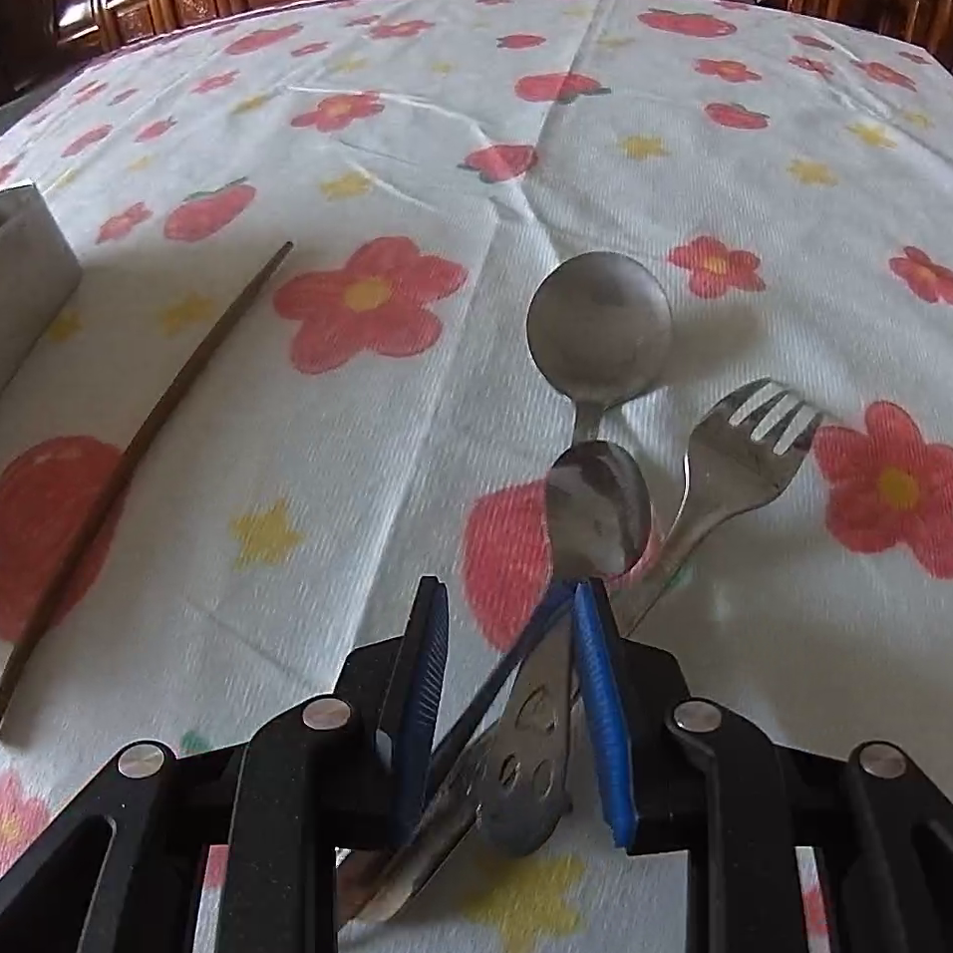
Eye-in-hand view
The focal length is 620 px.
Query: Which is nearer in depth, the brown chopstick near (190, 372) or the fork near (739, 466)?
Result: The fork.
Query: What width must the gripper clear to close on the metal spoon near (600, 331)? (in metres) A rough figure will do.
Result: About 0.04 m.
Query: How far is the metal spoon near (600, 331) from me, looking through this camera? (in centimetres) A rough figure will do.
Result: About 17 cm.
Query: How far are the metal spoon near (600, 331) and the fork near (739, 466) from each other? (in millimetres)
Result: About 55 mm.
